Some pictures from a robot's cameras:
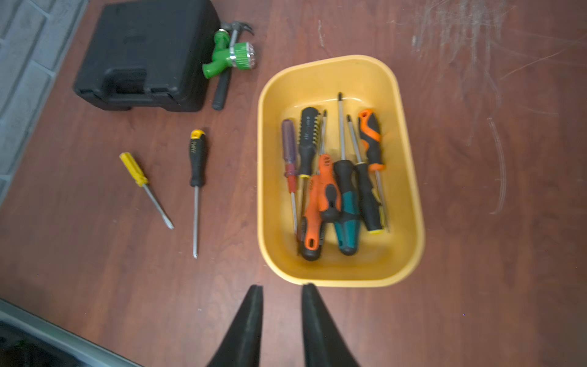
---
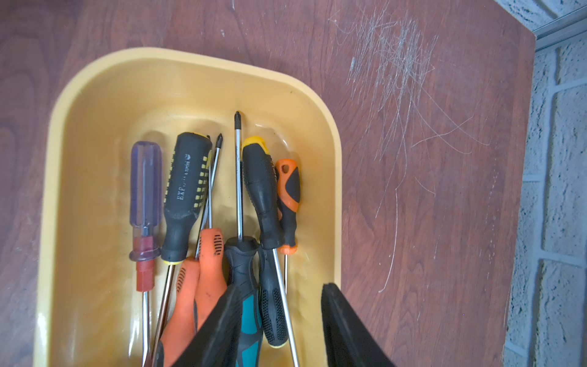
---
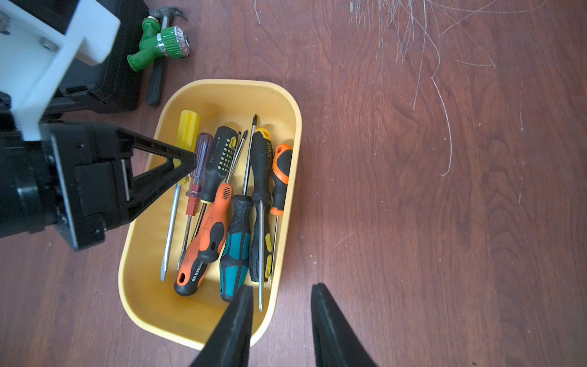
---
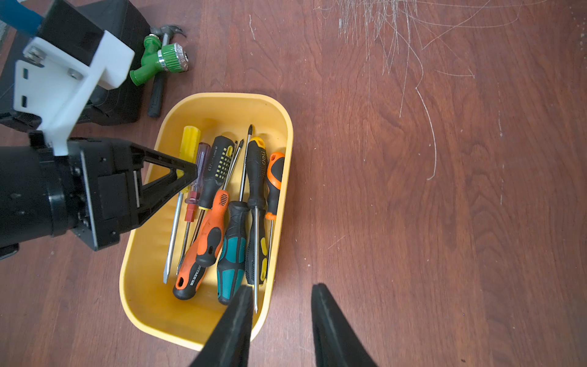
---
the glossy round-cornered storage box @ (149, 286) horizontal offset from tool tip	left: 0.157 m
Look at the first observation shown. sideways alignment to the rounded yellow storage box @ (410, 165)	right: 0.127 m
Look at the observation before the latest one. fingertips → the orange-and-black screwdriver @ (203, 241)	0.149 m
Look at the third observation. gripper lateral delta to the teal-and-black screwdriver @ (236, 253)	left: 0.053 m
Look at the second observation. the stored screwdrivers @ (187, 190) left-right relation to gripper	left
